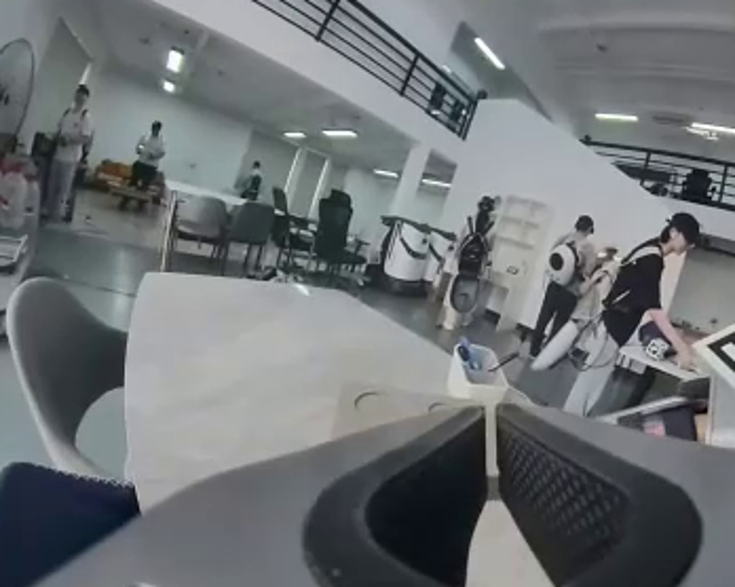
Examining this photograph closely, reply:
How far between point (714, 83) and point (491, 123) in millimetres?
4783

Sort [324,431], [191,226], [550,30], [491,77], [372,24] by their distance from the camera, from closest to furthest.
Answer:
[324,431] < [191,226] < [372,24] < [550,30] < [491,77]

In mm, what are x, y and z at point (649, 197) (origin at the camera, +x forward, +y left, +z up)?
(2590, -3194, 1066)

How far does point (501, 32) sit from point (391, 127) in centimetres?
306.2

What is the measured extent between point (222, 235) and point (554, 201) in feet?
12.434

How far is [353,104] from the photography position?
3.791 m

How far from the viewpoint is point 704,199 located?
302.7 centimetres

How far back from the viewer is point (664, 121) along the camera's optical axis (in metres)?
4.398

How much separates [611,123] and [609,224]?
5.739 metres

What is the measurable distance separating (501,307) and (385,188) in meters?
4.313

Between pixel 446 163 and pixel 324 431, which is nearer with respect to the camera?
pixel 324 431

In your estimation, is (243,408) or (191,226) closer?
(243,408)

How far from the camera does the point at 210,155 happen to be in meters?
6.318

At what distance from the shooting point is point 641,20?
2723mm

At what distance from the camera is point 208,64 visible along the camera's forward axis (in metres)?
4.254

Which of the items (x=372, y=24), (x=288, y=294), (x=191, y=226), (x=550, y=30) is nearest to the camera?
(x=288, y=294)

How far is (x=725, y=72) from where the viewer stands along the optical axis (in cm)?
237.7

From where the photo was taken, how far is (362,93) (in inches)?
147.89

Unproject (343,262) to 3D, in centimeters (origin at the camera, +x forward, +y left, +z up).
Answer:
(374.6, 28.1, 34.2)

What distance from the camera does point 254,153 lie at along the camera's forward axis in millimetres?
6421

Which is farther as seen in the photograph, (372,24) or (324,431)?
(372,24)

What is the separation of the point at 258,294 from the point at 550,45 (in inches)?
288.04

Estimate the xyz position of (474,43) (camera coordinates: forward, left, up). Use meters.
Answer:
(5.165, -1.861, 5.226)
